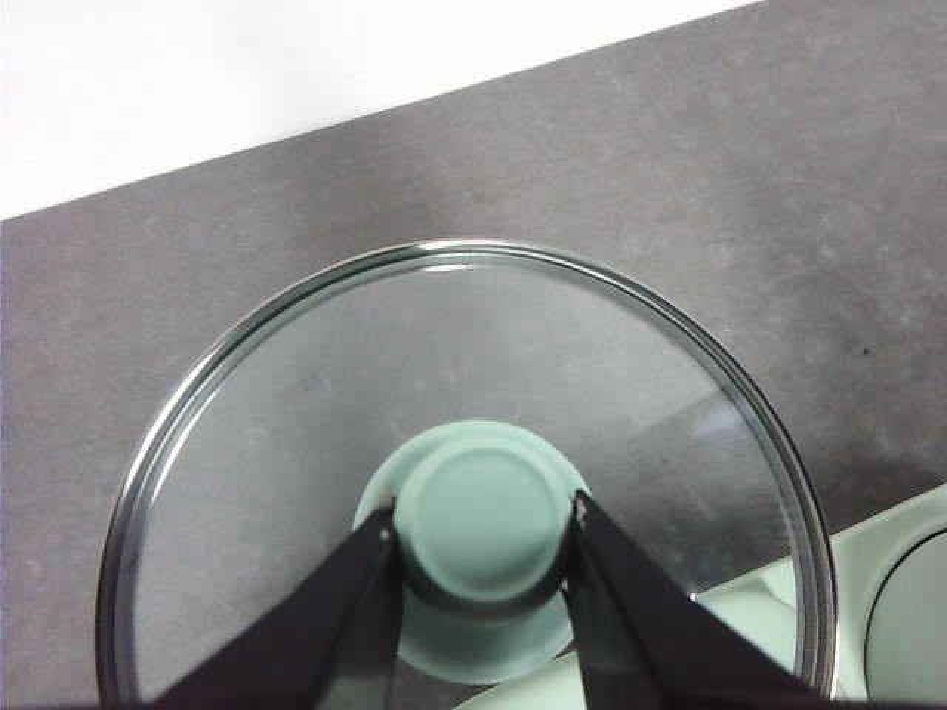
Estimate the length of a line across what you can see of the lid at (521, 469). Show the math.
Physical span ≈ 15.3 cm
Opposite edges: (125, 488), (796, 457)
Span in pixels = √((796 − 125)² + (488 − 457)²) = 672 px
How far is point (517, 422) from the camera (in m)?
0.365
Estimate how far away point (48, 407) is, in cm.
38.9
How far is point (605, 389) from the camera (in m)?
0.385
